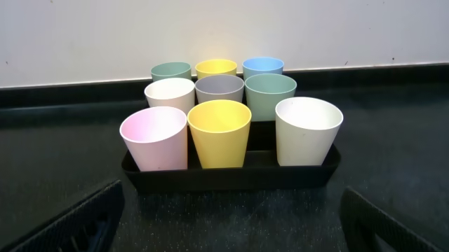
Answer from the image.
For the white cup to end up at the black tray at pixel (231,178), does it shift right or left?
left
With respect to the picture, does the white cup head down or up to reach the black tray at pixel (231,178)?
down
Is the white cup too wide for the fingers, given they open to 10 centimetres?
no
